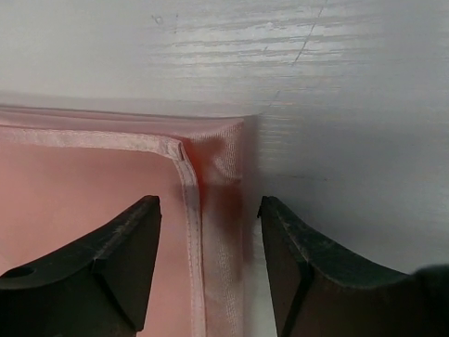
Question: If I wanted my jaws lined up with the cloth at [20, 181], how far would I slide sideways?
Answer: 11.3 centimeters to the left

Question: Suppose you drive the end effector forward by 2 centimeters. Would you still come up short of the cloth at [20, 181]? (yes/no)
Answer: Yes

